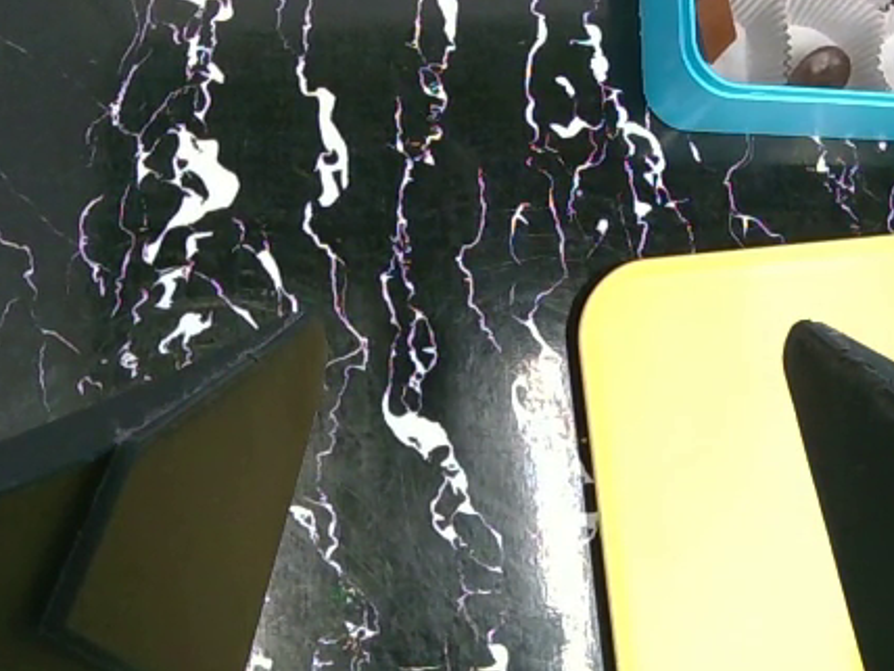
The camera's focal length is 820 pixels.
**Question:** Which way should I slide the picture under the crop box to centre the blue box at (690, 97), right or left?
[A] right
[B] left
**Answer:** [B]

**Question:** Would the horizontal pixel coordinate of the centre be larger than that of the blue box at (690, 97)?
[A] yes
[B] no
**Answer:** [B]

